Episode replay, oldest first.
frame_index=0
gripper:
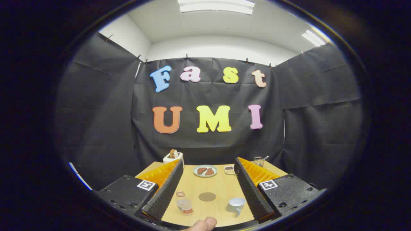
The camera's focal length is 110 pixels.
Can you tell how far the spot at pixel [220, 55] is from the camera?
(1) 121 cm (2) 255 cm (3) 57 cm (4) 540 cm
(1)
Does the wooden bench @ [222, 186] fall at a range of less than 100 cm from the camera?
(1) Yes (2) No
(1)
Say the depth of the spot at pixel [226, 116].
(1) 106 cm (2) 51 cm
(1)
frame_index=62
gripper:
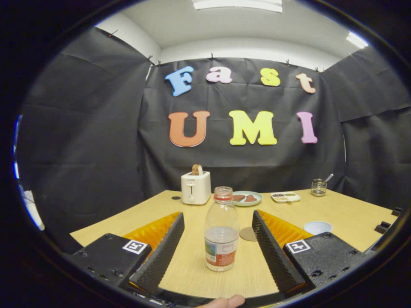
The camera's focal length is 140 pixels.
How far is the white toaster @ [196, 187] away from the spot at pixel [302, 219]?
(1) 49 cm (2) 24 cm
(1)
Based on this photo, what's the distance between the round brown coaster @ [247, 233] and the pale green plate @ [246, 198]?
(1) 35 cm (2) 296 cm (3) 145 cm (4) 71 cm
(1)
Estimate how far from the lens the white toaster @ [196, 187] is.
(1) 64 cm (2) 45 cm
(1)
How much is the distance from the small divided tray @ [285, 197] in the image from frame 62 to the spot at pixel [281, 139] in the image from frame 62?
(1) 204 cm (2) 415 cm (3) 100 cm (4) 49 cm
(4)
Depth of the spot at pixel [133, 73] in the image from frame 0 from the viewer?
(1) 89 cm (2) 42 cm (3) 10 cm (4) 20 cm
(1)
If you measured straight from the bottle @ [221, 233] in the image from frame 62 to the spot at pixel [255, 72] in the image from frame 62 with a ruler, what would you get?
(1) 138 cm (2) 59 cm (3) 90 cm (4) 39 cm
(1)
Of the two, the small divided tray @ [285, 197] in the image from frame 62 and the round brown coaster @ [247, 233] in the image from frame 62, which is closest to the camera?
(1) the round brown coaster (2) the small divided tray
(1)
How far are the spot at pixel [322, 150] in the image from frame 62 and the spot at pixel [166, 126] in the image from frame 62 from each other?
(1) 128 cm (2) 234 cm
(1)
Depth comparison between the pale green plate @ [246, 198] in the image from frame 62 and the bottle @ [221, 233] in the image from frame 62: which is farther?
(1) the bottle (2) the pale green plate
(2)
